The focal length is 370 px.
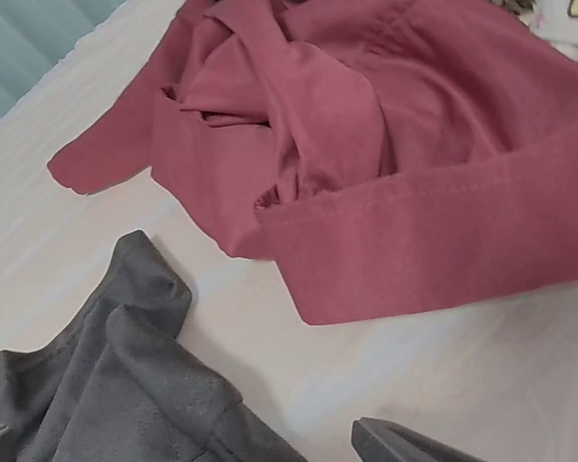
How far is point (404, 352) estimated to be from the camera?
0.125 meters

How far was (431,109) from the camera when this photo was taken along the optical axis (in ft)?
0.467

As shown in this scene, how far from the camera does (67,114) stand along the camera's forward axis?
457 mm

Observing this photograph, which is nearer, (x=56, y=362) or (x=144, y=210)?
(x=56, y=362)

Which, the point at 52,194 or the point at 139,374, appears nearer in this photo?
the point at 139,374

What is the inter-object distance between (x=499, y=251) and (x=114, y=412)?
0.143m

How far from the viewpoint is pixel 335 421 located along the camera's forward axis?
119mm

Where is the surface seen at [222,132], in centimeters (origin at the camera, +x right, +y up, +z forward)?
(-2.8, 4.3, 15.9)

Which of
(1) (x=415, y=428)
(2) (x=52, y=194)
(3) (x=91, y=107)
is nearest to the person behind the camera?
(1) (x=415, y=428)

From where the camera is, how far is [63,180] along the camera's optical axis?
0.830 feet

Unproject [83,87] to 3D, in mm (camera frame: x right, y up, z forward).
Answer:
(-307, 231, 496)

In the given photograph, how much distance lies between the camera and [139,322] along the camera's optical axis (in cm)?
13.5

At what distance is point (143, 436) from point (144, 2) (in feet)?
2.747

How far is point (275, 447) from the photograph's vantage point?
10.7 cm

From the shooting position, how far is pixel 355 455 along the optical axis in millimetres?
110

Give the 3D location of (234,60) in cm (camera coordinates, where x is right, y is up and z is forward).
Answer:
(-2.0, 7.4, 15.2)

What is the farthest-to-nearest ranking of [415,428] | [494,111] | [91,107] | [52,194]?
[91,107] → [52,194] → [494,111] → [415,428]

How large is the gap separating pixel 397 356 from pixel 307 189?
6.4 cm

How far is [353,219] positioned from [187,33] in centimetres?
17.2

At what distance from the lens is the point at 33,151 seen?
17.16 inches

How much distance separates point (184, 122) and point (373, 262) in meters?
0.109

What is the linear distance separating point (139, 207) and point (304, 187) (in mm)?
146

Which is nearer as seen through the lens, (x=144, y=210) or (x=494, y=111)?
(x=494, y=111)
